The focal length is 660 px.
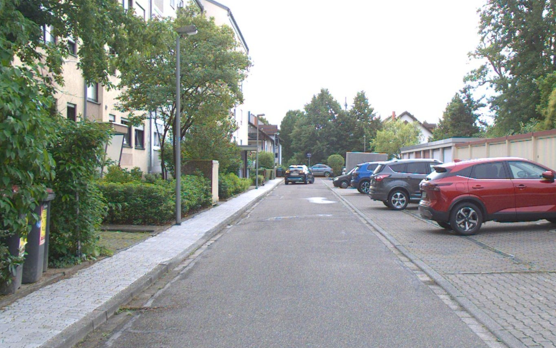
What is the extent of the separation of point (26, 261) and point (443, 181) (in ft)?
31.9

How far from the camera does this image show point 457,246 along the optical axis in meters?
12.4

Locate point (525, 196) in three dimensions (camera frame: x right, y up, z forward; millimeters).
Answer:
(5490, -469, 14357)

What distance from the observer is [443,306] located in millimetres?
7110

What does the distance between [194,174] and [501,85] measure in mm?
36595

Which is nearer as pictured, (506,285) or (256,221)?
(506,285)

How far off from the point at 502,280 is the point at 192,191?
36.7ft

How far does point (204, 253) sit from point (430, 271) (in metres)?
4.25

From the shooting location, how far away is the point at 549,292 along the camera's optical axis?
303 inches

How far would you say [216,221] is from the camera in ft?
57.5

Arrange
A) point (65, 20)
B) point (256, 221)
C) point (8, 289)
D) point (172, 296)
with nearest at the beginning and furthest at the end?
point (8, 289), point (172, 296), point (65, 20), point (256, 221)

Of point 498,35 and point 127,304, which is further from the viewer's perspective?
point 498,35

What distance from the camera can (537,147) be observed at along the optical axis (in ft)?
72.5

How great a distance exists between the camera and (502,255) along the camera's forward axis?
36.0 ft

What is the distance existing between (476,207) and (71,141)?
8954mm

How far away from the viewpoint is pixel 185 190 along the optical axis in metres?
17.5

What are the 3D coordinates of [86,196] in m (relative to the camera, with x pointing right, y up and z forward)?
(-2.69, -0.31, 9.46)

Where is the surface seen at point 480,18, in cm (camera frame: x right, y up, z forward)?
(1570, 1147, 5011)

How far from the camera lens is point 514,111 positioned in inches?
1982

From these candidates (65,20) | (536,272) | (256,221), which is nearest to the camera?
(536,272)

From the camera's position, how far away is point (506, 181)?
14.4 m

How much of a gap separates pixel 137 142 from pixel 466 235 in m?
21.8

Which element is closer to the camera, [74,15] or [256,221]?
[74,15]
